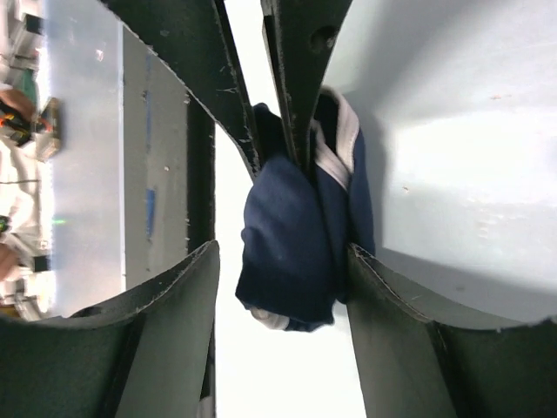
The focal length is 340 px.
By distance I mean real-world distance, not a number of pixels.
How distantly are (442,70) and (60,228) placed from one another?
608 millimetres

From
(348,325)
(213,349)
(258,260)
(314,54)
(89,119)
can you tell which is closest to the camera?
(314,54)

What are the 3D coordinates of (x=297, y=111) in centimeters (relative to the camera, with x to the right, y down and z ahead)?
(0.5, -3.3, 11.3)

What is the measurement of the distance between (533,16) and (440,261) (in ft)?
0.28

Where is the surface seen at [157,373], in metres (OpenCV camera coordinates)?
(-0.028, 0.036, 0.076)

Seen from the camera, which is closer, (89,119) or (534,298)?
(534,298)

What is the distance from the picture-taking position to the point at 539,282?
0.10 metres

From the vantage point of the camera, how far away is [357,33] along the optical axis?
148 millimetres

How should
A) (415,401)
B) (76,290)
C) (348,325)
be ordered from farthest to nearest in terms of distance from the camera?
(76,290) → (348,325) → (415,401)

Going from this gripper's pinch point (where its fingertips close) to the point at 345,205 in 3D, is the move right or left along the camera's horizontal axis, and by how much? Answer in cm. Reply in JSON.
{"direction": "right", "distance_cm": 2.6}

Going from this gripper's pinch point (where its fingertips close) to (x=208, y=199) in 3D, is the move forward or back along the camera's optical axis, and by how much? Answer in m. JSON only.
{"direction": "forward", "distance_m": 0.114}

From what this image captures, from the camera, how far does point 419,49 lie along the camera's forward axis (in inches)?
5.08

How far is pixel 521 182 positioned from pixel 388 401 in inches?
3.11

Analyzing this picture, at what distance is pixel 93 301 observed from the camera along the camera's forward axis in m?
0.43

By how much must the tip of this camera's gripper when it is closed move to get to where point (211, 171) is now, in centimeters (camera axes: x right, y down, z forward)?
(-5.4, -4.8, 11.3)

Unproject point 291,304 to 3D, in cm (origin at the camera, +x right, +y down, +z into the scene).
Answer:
(0.3, 3.4, 12.3)

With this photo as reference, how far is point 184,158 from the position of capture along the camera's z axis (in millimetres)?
255

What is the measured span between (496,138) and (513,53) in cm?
2.7

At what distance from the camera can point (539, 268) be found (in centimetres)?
10.5

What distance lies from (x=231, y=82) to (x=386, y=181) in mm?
76

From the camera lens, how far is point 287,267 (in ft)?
0.41

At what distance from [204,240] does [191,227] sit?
0.048 feet

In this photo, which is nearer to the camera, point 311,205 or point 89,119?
point 311,205

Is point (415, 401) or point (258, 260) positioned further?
point (258, 260)

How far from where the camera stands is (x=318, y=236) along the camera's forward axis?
0.13 meters

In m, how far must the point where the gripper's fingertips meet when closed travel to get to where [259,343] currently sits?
0.08

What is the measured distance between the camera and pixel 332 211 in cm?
13.3
